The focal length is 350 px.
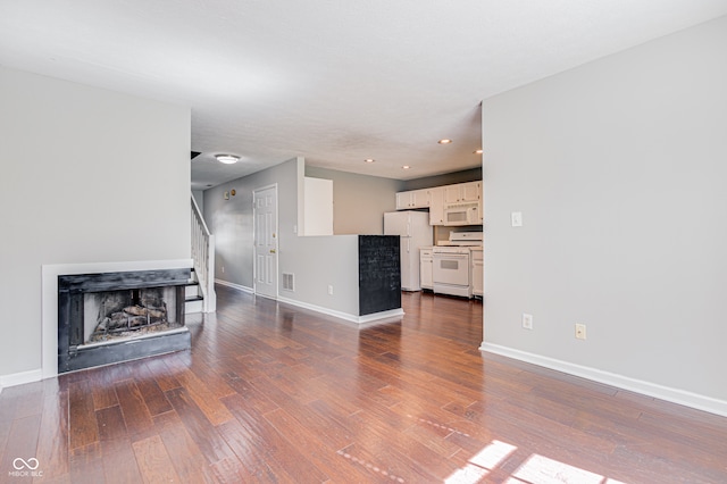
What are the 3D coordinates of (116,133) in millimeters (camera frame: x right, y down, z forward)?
(-2228, -978, 3131)

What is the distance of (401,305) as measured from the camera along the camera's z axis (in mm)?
5254

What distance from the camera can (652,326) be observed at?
2389 millimetres

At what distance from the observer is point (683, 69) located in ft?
7.45

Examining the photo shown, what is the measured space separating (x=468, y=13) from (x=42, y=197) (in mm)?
3459

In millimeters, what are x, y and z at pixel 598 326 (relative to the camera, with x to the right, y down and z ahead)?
(1777, 641, 2629)

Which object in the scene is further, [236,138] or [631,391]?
[236,138]

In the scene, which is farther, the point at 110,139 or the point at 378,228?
the point at 378,228

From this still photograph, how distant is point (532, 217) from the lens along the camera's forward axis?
2.99m

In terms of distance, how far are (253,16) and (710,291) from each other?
3.29 meters

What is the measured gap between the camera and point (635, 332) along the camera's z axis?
2.46 m

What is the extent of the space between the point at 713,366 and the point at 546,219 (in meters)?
1.38

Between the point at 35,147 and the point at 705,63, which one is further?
the point at 35,147

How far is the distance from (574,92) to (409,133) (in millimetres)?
2016

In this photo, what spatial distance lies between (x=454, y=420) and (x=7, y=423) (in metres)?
2.67

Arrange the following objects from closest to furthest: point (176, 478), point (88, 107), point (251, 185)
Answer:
point (176, 478), point (88, 107), point (251, 185)

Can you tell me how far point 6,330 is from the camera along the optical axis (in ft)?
8.73

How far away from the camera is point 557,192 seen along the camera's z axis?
284cm

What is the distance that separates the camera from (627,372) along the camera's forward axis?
2488 millimetres

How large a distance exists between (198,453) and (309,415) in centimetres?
63

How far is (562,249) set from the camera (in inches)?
111

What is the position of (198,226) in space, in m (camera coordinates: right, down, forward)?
(-2.75, -0.26, 5.77)

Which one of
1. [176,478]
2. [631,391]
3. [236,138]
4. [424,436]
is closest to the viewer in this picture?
[176,478]
